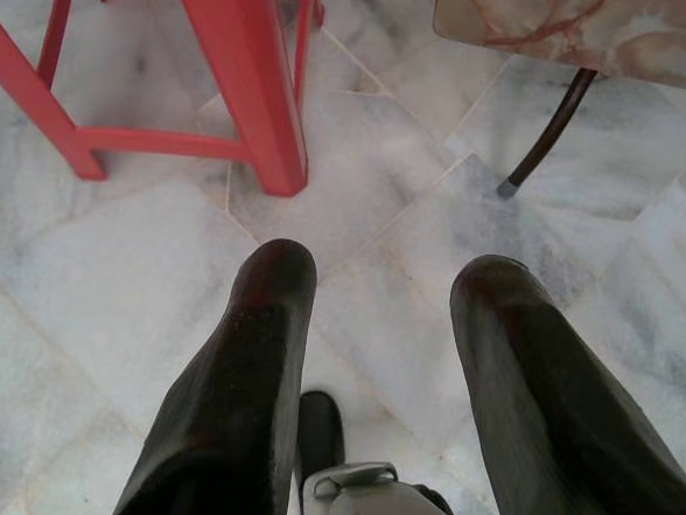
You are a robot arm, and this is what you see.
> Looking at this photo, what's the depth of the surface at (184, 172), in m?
0.696
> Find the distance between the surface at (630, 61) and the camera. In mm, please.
475
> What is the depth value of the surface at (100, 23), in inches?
29.0
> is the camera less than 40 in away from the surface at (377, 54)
Yes.
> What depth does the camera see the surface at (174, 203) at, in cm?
68.5
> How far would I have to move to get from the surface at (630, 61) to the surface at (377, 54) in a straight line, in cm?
39.1
